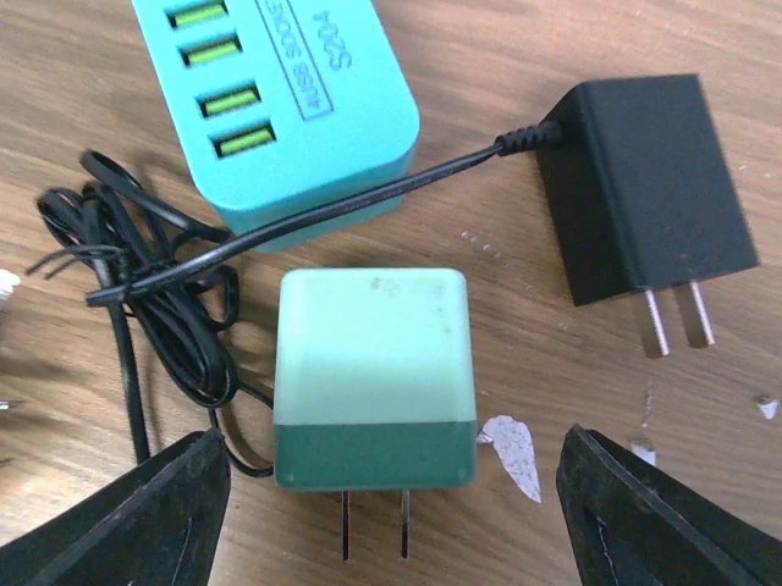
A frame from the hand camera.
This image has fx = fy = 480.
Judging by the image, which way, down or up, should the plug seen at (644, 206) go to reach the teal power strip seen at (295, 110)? Up
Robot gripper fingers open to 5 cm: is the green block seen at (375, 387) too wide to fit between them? No
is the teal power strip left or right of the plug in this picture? Left
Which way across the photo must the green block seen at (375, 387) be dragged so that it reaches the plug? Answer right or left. Right
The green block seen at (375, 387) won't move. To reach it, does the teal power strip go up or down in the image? Down
